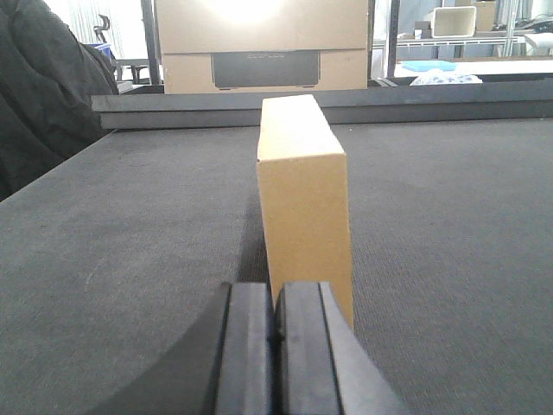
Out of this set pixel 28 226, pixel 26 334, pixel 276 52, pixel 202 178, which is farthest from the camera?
pixel 276 52

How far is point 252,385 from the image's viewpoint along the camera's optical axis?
7.8 cm

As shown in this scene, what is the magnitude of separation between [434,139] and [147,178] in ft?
1.762

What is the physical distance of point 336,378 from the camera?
80 millimetres

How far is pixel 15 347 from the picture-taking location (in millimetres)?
329

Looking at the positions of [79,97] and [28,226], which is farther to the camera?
[79,97]

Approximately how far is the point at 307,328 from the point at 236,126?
0.906 m

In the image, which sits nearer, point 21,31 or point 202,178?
point 202,178

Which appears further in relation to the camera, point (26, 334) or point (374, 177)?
point (374, 177)

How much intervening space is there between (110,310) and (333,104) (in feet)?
2.371

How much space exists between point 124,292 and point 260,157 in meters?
0.221

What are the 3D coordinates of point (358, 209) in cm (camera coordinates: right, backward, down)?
(11.6, -54.0, 2.6)

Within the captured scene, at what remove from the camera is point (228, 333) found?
92 mm

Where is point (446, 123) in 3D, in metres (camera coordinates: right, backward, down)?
(0.390, -0.932, -0.143)

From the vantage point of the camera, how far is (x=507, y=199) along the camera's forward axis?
0.556 metres

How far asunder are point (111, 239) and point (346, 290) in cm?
31.7

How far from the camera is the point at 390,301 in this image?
0.365 m

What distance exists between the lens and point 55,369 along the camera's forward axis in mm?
305

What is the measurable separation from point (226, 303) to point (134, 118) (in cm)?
94.6

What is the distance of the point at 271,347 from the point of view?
9.0 cm

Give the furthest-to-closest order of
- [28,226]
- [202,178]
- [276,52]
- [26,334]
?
[276,52]
[202,178]
[28,226]
[26,334]

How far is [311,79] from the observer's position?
965mm

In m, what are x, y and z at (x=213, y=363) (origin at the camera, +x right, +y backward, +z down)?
(-0.010, -0.083, 0.034)
